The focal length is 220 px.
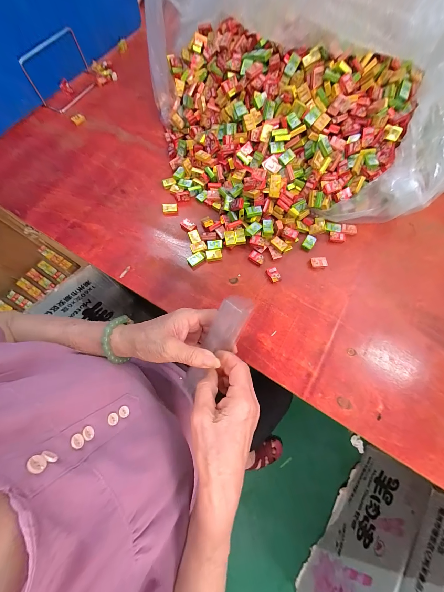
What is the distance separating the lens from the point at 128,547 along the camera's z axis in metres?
0.177

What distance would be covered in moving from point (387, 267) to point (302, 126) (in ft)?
0.895

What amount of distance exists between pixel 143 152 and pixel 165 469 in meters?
0.551

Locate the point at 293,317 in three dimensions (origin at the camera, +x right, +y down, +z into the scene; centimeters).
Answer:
(11.0, 3.3, 34.0)

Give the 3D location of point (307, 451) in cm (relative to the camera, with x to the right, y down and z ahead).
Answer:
(33.2, 60.5, 86.3)

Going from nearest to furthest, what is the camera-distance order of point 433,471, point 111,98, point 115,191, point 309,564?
1. point 433,471
2. point 115,191
3. point 111,98
4. point 309,564

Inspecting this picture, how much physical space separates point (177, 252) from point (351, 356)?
0.313 m

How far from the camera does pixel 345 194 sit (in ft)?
1.208

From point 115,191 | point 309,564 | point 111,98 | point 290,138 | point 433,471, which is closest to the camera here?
point 433,471

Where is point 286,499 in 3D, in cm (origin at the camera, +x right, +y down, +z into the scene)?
(23.2, 73.7, 80.3)

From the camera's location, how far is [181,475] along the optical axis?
0.828ft

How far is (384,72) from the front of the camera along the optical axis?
35.4 cm

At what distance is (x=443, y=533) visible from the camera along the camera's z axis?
0.491m

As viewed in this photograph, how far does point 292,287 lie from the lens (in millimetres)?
360

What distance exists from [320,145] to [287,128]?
6.3cm

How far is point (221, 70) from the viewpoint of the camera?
1.349ft

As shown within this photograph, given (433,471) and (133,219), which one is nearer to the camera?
(433,471)

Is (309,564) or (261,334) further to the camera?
(309,564)

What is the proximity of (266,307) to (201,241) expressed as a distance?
15.6cm

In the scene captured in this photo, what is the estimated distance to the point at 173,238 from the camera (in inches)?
15.23

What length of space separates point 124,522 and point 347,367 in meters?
0.305

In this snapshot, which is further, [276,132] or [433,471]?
[276,132]

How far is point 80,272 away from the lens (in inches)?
17.16
